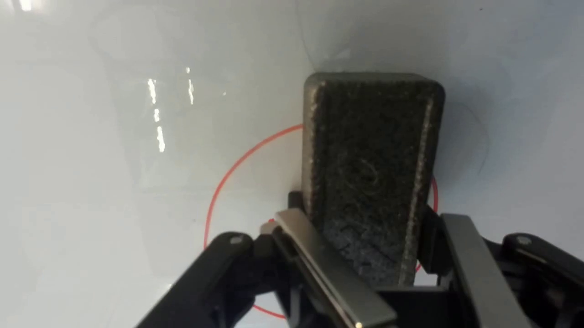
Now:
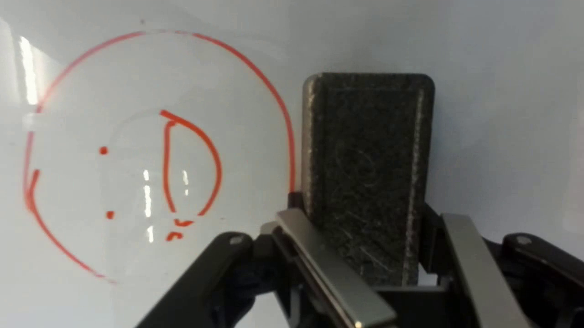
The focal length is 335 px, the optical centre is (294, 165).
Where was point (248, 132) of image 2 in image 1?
hidden
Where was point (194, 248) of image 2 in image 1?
hidden
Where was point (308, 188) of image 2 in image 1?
moved
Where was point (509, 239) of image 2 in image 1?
on the gripper
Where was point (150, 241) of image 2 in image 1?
hidden
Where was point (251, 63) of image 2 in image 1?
hidden
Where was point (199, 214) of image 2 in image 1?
hidden
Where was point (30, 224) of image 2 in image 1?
hidden
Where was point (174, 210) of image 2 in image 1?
hidden
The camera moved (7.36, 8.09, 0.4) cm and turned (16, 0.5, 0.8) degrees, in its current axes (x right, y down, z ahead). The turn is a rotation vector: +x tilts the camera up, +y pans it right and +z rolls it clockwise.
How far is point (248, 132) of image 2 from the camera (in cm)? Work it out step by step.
Same point in image 1: hidden, so can't triangulate
Depth by eye ≈ 15.7 cm
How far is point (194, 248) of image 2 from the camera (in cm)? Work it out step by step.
Same point in image 1: hidden, so can't triangulate
Depth by eye ≈ 16.3 cm
